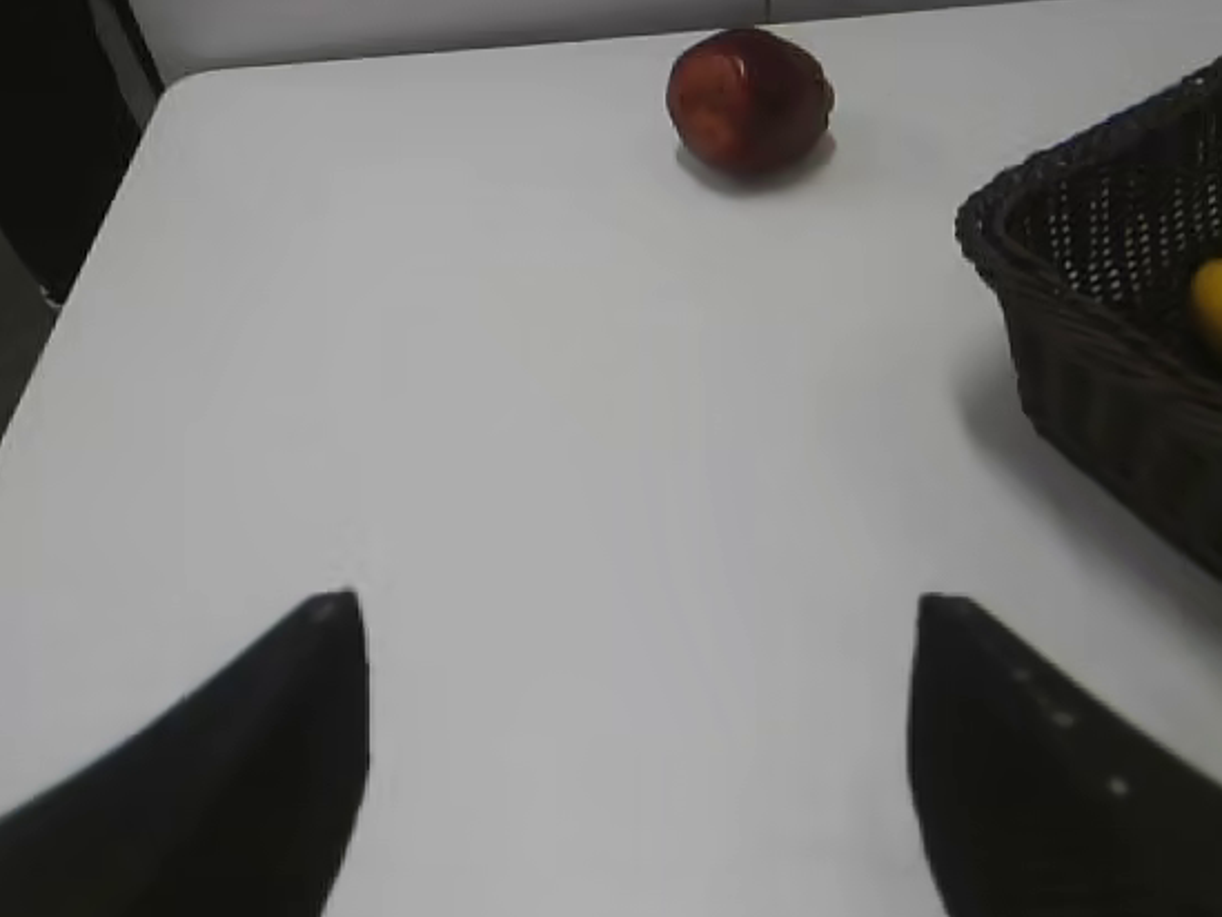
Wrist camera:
<question>Estimate how far from the lens the dark red apple is. In metres, please. Format: JSON</question>
<answer>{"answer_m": 0.544}</answer>
<question>How wide is the dark red apple, for grasping purposes, in metres? Format: JSON</question>
<answer>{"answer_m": 0.079}</answer>
<question>distance the basket located at column 1114, row 357 and the dark red apple located at column 746, row 99
In metres, please. Format: JSON</question>
<answer>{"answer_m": 0.248}</answer>
